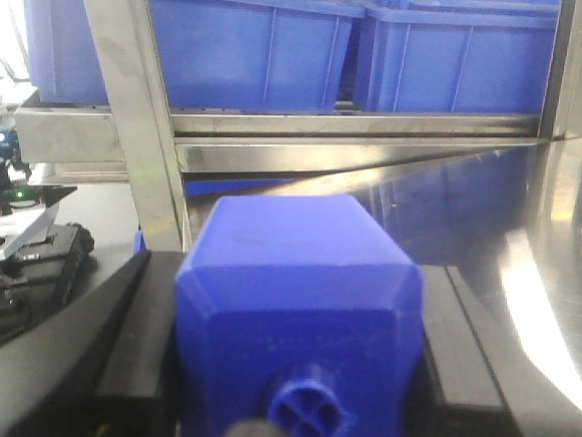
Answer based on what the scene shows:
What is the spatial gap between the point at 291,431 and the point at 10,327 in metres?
1.533

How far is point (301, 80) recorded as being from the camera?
74.3 cm

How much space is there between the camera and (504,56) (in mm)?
739

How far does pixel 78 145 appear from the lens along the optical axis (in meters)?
0.636

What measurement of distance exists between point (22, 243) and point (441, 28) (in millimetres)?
1160

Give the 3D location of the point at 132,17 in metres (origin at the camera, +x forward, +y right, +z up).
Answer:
(0.530, -0.173, 0.219)

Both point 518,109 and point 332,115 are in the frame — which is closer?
point 332,115

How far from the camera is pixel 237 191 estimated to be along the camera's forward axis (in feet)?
2.161

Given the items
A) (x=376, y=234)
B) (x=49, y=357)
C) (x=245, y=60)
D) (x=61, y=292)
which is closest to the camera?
(x=49, y=357)

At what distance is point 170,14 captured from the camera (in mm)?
637

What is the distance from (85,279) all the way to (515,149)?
149.0cm

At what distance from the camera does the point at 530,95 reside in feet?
2.560

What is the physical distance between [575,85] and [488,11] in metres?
0.164

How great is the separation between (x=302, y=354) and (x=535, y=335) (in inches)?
15.37

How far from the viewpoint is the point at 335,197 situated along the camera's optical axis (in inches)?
4.51

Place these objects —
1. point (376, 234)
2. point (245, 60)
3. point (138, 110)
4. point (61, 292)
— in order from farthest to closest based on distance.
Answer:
point (61, 292), point (245, 60), point (138, 110), point (376, 234)

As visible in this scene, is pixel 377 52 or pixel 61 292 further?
pixel 61 292

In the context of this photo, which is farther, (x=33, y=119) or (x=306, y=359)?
(x=33, y=119)

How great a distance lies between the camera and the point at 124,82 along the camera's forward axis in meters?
0.564

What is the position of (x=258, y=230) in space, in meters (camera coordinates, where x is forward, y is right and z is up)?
(0.092, -0.006, -0.002)

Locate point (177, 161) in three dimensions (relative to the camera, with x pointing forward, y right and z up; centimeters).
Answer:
(62.4, -14.4, 7.2)

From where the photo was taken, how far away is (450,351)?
0.262 ft
